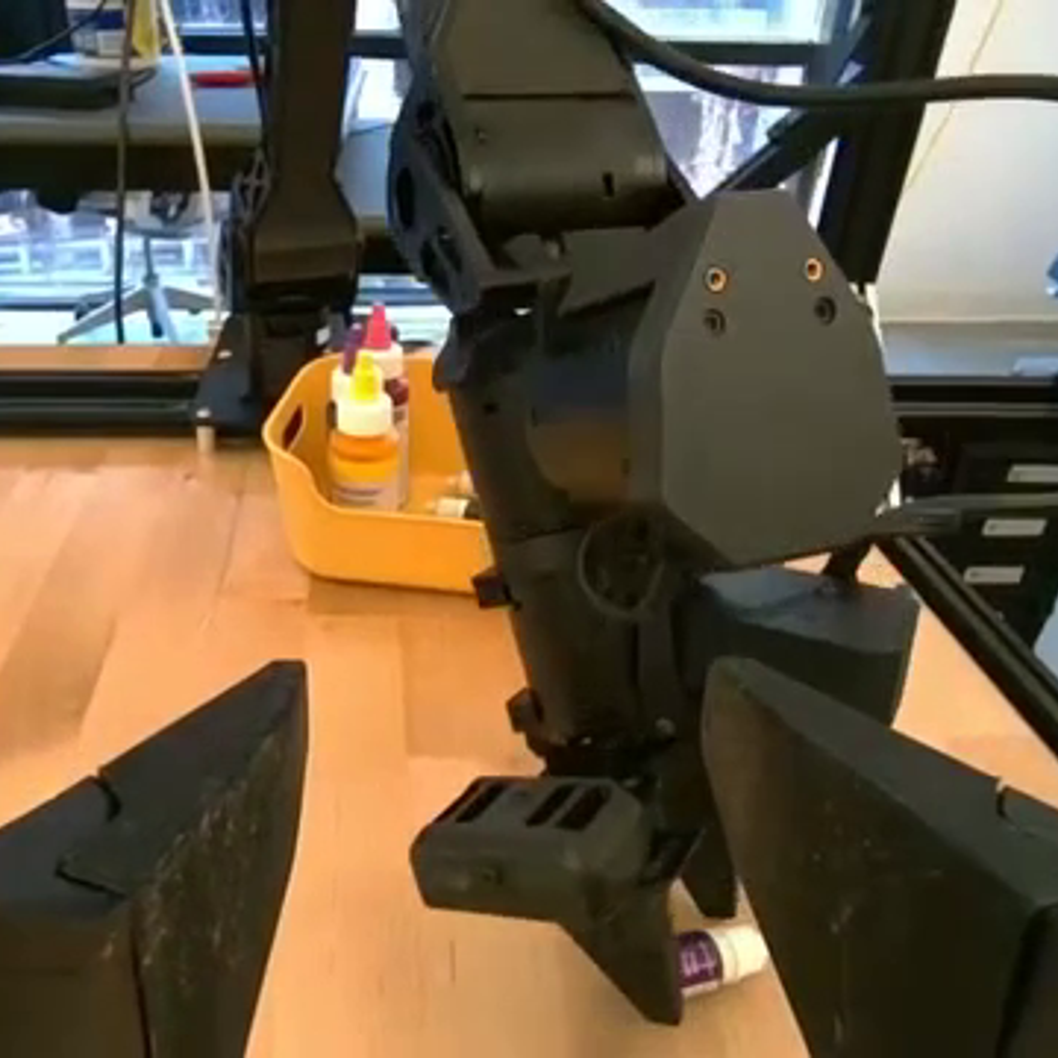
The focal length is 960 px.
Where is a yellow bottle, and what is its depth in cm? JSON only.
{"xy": [362, 445], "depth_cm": 47.6}
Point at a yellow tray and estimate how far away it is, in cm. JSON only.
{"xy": [357, 545], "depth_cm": 47.2}
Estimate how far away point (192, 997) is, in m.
0.070
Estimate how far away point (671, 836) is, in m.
0.252
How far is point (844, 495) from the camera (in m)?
0.199
